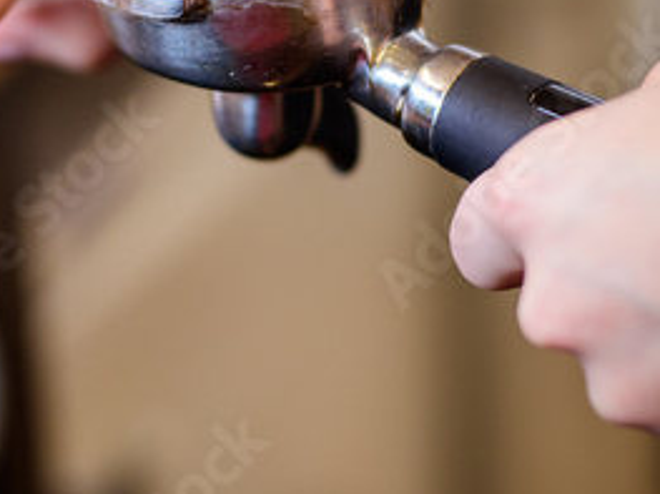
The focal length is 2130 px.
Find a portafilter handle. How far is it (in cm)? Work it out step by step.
Location: (460, 101)
Opposite edges: (352, 84), (598, 104)
Size in the image = sqrt((598 - 352)^2 + (104 - 84)^2) = 247 px
True size ≈ 4.8 cm
Distance from the camera = focal length * true size / size in the image = 2130 * 4.8 / 247 = 41.4 cm
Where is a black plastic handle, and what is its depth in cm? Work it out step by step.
Location: (495, 114)
Opposite edges: (430, 146), (563, 84)
Size in the image = sqrt((563 - 430)^2 + (146 - 84)^2) = 147 px
True size ≈ 2.8 cm
Distance from the camera = focal length * true size / size in the image = 2130 * 2.8 / 147 = 40.6 cm
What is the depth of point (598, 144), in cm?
38.1
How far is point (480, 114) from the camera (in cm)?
40.9
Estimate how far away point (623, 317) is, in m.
0.376
